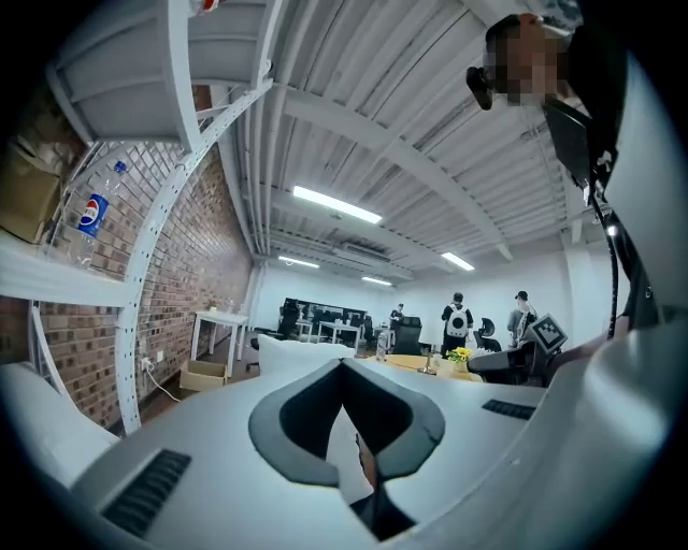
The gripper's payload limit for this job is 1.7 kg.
I'm trying to tell which is farther from the camera, the point at (x=330, y=308) or the cushion seen at (x=292, y=352). The point at (x=330, y=308).
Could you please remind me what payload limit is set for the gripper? 1.7 kg
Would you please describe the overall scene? This is a wide fisheye view of an indoor workspace with a white ribbed ceiling and bright strip lights. A metal shelf holding a Pepsi bottle stands on the left, and a dark gripper is in the foreground. Several people, tables and chairs can be seen further back.
Who's closer to the camera, the point at (x=442, y=229) or the point at (x=283, y=268)? The point at (x=442, y=229).
Taking the point at (x=456, y=185) as the closer one, how much farther is the point at (x=287, y=187)? Around 0.69 m.
Would you say the point at (x=405, y=285) lies more than 3.9 m from where the camera is? Yes or no? Yes.
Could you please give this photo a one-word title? Workshop
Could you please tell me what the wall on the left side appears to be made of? It appears to be made of bricks.
